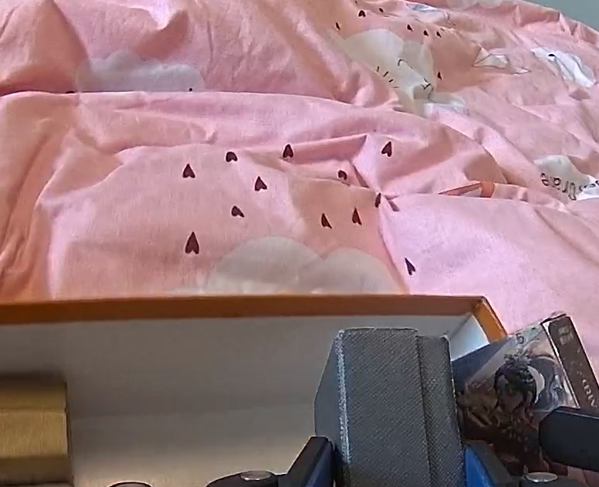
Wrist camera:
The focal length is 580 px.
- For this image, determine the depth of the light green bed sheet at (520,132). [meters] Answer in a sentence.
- I can't find the light green bed sheet in this picture.
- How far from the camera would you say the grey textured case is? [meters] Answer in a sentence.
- Looking through the camera, the grey textured case is about 0.133 m away.
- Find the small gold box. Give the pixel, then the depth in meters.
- (12,441), 0.245 m
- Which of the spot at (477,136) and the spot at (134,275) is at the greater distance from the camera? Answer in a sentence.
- Between the spot at (477,136) and the spot at (134,275), the more distant from the lens is the spot at (477,136).
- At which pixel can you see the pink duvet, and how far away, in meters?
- (325,147), 0.547 m
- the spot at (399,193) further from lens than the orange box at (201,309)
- yes
